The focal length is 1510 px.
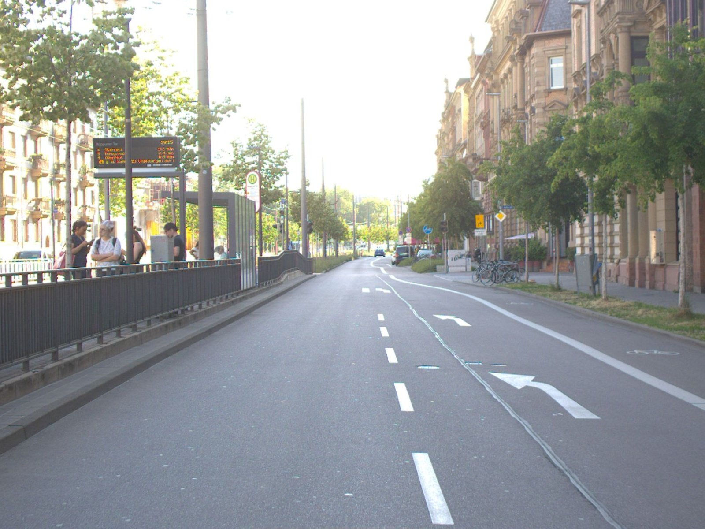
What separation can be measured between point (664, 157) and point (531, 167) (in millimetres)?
20609

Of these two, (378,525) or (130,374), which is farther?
(130,374)

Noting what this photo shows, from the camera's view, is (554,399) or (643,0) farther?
(643,0)

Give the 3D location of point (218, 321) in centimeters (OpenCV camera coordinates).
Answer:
(-253, 106, 2837)

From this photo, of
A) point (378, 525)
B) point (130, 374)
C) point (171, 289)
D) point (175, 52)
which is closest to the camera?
point (378, 525)

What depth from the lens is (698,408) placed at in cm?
1538

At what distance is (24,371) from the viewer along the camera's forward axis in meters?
14.7

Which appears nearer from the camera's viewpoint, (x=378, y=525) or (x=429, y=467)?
(x=378, y=525)

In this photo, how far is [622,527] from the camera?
8587 mm

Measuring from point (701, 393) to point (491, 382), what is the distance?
2.40 m

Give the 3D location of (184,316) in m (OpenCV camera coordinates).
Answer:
(-2.90, 0.89, 26.06)

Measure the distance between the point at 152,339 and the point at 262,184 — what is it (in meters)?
28.5

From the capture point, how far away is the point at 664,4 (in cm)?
4661

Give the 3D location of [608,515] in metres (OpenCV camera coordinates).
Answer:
(1.51, 1.47, 8.93)

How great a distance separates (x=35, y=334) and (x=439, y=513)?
667cm

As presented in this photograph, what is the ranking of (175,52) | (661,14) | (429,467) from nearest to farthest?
(429,467) < (175,52) < (661,14)

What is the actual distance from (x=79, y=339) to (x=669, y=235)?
32.8 meters

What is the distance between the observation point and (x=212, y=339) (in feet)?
80.2

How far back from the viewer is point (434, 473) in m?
10.6

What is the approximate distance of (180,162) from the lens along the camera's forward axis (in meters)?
29.1

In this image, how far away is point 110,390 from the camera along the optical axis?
15.1m

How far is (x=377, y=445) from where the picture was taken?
11990 mm

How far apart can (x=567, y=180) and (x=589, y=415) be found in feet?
89.3
